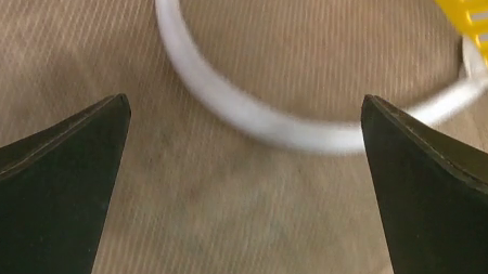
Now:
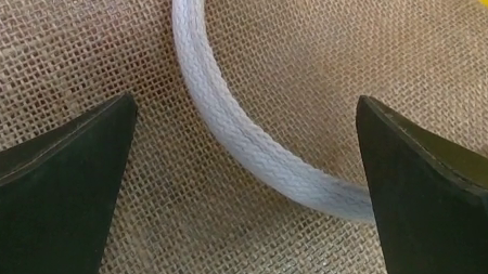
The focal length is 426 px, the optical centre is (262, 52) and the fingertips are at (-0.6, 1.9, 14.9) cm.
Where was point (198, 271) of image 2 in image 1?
[184, 197]
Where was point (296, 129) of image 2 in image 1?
[261, 85]
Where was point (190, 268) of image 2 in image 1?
[177, 195]
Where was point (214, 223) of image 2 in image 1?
[195, 161]
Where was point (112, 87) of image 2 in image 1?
[114, 61]
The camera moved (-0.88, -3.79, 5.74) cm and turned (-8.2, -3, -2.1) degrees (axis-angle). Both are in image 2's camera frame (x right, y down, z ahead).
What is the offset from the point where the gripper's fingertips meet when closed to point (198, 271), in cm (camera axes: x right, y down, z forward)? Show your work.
Same point in image 1: (184, 197)
Lens distortion: small
Corrected for the turn = (184, 197) rotated by (8.2, 3, 2.1) degrees = (205, 128)
Shift in y = 128 - 271 = -143 px
Pixels from centre = 128 - 52 = 76 px
Depth = (focal length * move down - pixels from centre * move ahead) / shift = (426 * (-3.79) - 76 * 5.74) / (-143) = (-1614.54 - 436.24) / (-143) = -2050.78 / (-143) = 14.3 cm
Right of the camera = (x - centre x) * depth / focal length = (198 - 262) * 14.3 / 426 = -2.1 cm
Down from the camera = (y - centre y) * depth / focal length = (271 - 52) * 14.3 / 426 = 7.4 cm
Offset = (right, down, depth) - fingertips = (-2.1, 7.4, 14.3) - (-0.6, 1.9, 14.9) = (-1.5, 5.5, -0.6) cm
Between the fingers? no
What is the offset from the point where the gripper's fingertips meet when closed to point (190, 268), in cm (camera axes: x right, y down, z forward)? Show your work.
Same point in image 1: (177, 195)
Lens distortion: small
Corrected for the turn = (177, 195) rotated by (8.2, 3, 2.1) degrees = (199, 126)
Shift in y = 126 - 268 = -142 px
Pixels from centre = 126 - 52 = 74 px
Depth = (focal length * move down - pixels from centre * move ahead) / shift = (426 * (-3.79) - 74 * 5.74) / (-142) = (-1614.54 - 424.76) / (-142) = -2039.3 / (-142) = 14.4 cm
Right of the camera = (x - centre x) * depth / focal length = (190 - 262) * 14.4 / 426 = -2.4 cm
Down from the camera = (y - centre y) * depth / focal length = (268 - 52) * 14.4 / 426 = 7.3 cm
Offset = (right, down, depth) - fingertips = (-2.4, 7.3, 14.4) - (-0.6, 1.9, 14.9) = (-1.8, 5.4, -0.5) cm
Between the fingers? no
